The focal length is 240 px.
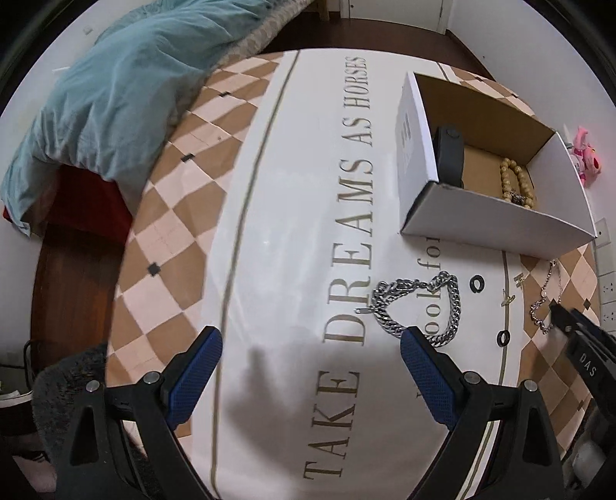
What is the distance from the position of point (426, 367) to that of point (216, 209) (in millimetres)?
188

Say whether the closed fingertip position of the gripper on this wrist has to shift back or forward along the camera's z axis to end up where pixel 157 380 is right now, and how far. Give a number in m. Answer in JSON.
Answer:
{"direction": "back", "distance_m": 0.065}

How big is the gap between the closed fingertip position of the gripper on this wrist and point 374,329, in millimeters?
48

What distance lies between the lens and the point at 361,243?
0.166 m

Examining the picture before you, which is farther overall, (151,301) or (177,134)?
(177,134)

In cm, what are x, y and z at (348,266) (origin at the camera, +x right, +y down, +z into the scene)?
(2.7, 0.3, 16.3)

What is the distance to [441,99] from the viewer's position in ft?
0.471

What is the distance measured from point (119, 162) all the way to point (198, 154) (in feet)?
0.320

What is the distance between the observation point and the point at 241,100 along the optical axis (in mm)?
229

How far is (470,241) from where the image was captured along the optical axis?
152 mm

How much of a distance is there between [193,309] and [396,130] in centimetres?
23.6

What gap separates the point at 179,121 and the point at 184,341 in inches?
10.55

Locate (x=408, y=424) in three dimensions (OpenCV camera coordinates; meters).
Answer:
(0.070, 0.115, 0.127)

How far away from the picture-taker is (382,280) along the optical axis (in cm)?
15.7

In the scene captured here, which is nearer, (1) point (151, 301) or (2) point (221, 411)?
(2) point (221, 411)

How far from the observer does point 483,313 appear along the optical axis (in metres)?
0.142

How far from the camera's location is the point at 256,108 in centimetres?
22.1

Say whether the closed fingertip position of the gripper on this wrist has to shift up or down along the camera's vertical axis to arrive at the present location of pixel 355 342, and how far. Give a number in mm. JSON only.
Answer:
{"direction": "down", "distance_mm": 19}

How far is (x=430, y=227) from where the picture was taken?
0.476ft

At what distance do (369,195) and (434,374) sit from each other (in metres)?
0.140

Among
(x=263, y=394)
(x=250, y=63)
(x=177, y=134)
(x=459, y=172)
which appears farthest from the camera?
(x=250, y=63)

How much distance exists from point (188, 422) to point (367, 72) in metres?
0.423

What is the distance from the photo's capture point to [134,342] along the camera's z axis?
161mm

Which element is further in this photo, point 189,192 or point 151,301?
point 189,192

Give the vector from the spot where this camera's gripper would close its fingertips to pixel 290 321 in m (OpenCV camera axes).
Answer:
(-0.013, 0.006, 0.026)

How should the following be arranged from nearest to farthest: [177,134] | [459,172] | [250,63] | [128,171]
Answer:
[459,172], [128,171], [177,134], [250,63]

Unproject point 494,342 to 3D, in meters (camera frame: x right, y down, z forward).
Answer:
(0.144, 0.063, 0.134)
